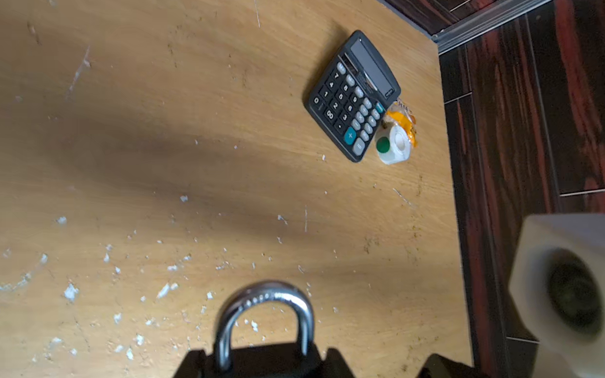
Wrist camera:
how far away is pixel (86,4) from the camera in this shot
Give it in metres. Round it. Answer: 0.27
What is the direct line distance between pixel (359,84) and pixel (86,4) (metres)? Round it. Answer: 0.35
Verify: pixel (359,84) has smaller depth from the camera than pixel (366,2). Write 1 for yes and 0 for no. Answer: 1
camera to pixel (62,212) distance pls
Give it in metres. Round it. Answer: 0.24
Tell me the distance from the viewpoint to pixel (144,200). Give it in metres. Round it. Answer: 0.28
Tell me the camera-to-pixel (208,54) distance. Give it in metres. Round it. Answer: 0.35
